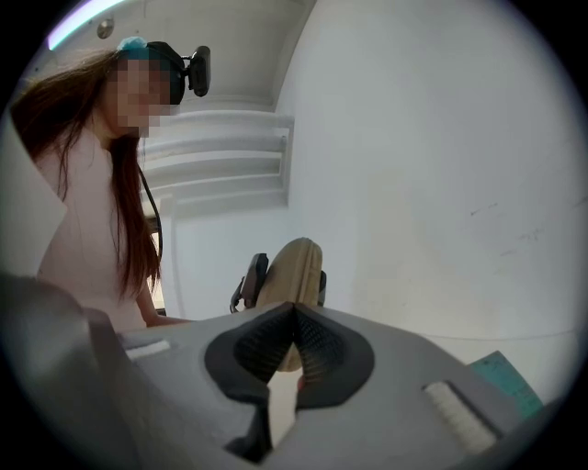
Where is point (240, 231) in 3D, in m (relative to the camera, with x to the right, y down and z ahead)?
(-0.422, -0.015, 1.031)

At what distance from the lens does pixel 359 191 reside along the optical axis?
495mm

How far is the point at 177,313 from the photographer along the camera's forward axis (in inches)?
28.80

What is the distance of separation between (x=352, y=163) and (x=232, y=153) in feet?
3.194

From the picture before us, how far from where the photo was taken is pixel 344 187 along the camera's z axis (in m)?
0.568

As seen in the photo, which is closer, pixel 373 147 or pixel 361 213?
pixel 373 147

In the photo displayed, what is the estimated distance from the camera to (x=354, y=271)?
578mm

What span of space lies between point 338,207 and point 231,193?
35.84 inches

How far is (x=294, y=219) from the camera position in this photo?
3.617 ft

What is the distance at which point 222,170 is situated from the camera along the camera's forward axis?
1.102 meters

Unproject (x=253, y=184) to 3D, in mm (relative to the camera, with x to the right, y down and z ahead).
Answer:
(-375, -450, 1184)

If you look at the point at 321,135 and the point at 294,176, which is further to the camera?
the point at 294,176

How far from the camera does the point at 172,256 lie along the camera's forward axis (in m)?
0.823

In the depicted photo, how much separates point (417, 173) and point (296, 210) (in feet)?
2.732

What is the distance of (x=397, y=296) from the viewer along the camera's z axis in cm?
38.6

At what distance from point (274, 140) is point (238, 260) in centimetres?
97.7

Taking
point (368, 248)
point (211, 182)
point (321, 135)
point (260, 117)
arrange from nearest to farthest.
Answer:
point (368, 248)
point (321, 135)
point (260, 117)
point (211, 182)

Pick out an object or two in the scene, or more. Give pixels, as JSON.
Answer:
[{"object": "case", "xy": [294, 267]}]
